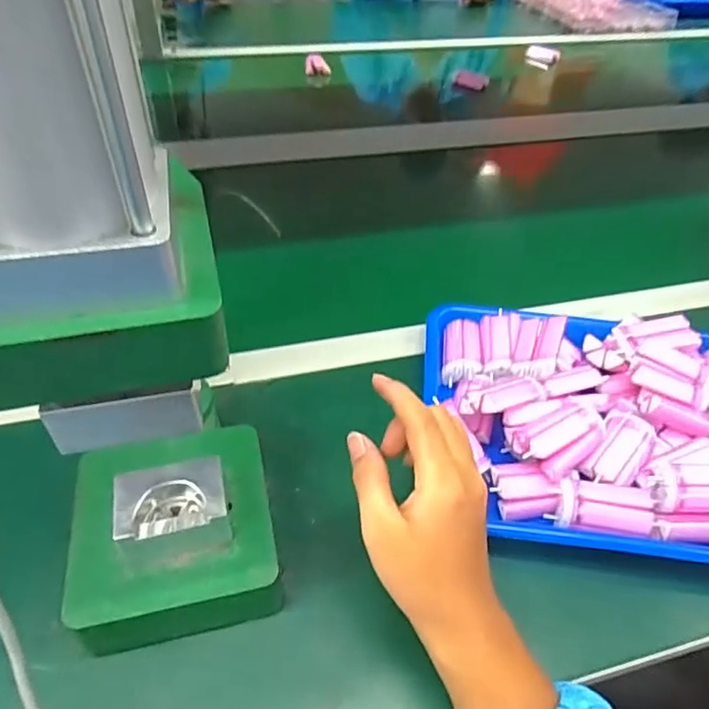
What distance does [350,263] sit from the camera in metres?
0.710

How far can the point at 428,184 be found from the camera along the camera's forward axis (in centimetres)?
225.7

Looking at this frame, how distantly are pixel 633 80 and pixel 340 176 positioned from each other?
1095mm

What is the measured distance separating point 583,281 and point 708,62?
1393 mm

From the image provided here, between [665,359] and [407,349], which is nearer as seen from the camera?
[665,359]

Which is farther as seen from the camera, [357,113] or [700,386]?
[357,113]

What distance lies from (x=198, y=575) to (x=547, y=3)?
1.640 meters

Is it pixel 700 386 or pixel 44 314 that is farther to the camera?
pixel 700 386

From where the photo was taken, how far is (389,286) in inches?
29.37

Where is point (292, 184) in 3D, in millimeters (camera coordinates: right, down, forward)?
(-208, -577, 1883)

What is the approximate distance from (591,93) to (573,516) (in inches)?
84.39

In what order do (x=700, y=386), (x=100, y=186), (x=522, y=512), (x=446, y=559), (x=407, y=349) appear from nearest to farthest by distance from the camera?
1. (x=100, y=186)
2. (x=446, y=559)
3. (x=522, y=512)
4. (x=700, y=386)
5. (x=407, y=349)

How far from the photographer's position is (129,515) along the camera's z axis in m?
0.334

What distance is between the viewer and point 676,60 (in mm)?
1848

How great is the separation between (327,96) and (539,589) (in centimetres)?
171.2

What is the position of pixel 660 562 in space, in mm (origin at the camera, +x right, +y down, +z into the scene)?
(239, 162, 433)

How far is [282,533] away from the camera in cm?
41.7

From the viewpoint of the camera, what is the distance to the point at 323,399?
0.517m

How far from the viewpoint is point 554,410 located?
444 mm

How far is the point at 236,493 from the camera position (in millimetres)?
386

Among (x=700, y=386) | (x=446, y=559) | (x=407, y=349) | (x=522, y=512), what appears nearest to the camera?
(x=446, y=559)

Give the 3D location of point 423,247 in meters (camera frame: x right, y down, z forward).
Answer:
(0.095, -0.147, 0.766)

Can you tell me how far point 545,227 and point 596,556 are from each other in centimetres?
61.0
